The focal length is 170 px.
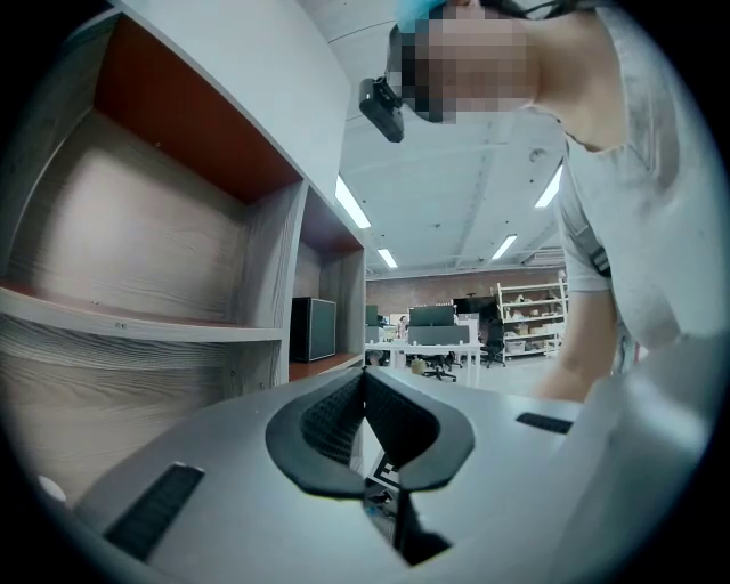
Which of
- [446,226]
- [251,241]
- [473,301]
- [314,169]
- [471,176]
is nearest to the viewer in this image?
[251,241]

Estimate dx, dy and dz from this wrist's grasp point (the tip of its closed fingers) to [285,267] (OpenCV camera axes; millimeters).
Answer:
(-98, -78, 79)

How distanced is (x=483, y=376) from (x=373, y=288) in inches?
139.42

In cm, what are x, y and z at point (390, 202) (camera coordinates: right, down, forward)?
(43.6, -137.5, 254.3)

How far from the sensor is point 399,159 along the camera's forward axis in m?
1.583

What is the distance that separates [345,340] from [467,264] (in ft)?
16.474

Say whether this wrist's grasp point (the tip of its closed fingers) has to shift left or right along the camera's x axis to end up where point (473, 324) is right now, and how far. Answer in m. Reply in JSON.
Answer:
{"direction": "right", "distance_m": 1.475}

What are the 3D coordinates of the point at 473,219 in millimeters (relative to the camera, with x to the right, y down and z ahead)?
(1916, -1201, 2557)

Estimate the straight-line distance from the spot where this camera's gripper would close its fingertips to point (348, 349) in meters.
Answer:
0.317

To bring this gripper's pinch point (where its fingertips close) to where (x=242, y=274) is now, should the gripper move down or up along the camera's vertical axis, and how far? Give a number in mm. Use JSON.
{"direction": "up", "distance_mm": 75}

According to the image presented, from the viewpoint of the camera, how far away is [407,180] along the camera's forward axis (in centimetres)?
208.9

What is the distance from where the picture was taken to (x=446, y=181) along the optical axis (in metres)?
2.028

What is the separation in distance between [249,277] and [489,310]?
5.231m

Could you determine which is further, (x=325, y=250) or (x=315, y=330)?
(x=325, y=250)

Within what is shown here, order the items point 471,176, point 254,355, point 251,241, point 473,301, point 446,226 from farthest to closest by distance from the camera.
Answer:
point 473,301, point 446,226, point 471,176, point 251,241, point 254,355

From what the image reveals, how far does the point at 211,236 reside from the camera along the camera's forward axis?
0.662ft

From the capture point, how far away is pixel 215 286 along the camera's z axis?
0.208 m

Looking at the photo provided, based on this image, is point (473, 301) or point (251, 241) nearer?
point (251, 241)

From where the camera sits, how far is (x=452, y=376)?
2.722 meters

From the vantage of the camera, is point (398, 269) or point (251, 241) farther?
point (398, 269)

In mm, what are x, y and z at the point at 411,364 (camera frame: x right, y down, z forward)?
(966, 1528, 3228)

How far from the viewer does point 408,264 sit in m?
4.464

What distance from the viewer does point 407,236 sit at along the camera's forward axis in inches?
140.52

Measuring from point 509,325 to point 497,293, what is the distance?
91.9 cm

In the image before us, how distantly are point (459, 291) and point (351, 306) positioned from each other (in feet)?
15.644

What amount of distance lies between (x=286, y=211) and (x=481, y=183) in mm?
2754

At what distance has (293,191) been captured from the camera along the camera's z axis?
0.213 m
